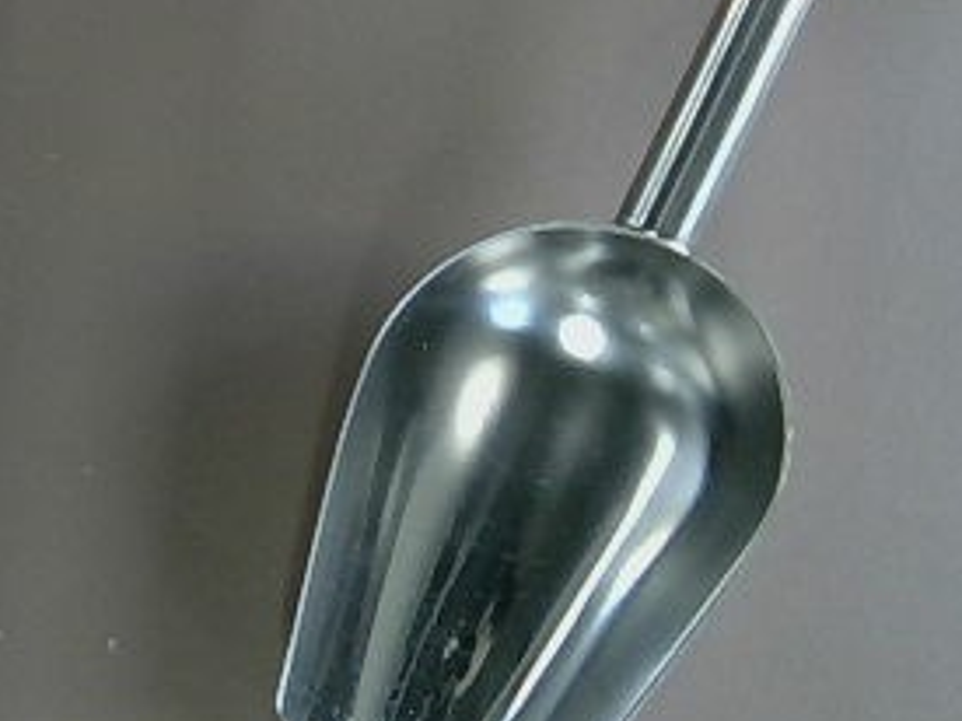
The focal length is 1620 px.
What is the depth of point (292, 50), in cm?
39.9
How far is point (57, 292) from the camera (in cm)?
39.3
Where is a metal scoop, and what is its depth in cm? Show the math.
Pixel: (564, 428)
Edge pixels: (467, 252), (783, 411)
Size in pixels = √((783 − 467)² + (411 − 252)²) = 354 px
Physical size ≈ 7.8 cm
Depth = focal length × physical size / size in pixels = 1620 × 7.8 / 354 = 35.7 cm
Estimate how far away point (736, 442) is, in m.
0.36
